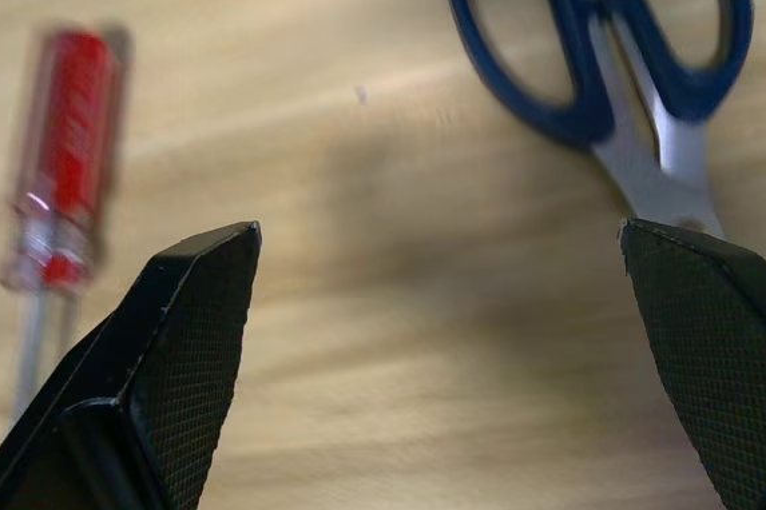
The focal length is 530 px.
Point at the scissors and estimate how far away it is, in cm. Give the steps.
Position in the image: (665, 187)
Edge pixels: (508, 108), (749, 41)
Apparent span = sqrt((749 - 508)**2 + (108 - 41)**2) = 250 px
Actual span ~ 7.3 cm
Depth = focal length * actual span / apparent span = 530 * 7.3 / 250 = 15.5 cm
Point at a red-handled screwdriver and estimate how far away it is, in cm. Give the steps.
Position in the image: (67, 154)
Edge pixels: (17, 218), (96, 232)
Apparent span = sqrt((96 - 17)**2 + (232 - 218)**2) = 80 px
Actual span ~ 2.7 cm
Depth = focal length * actual span / apparent span = 530 * 2.7 / 80 = 17.9 cm
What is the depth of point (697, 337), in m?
0.08
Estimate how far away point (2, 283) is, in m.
0.18
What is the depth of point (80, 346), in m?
0.06
